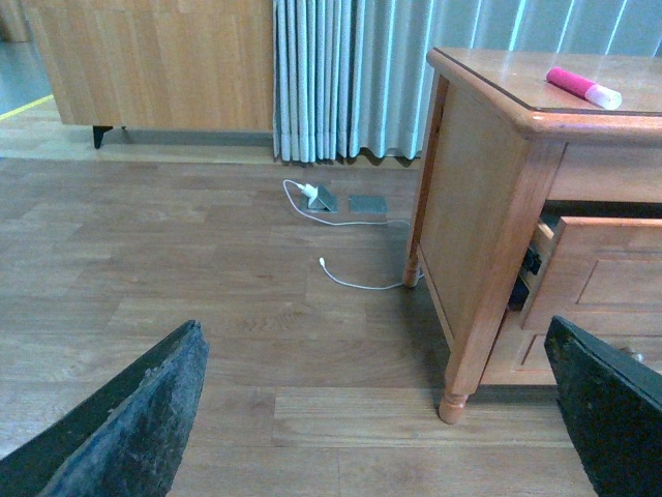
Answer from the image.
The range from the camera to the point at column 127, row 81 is 147.5 cm.
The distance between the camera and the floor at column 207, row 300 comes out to 92.2 cm.
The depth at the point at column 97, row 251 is 105.3 cm.
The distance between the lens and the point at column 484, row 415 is 69.3 cm.
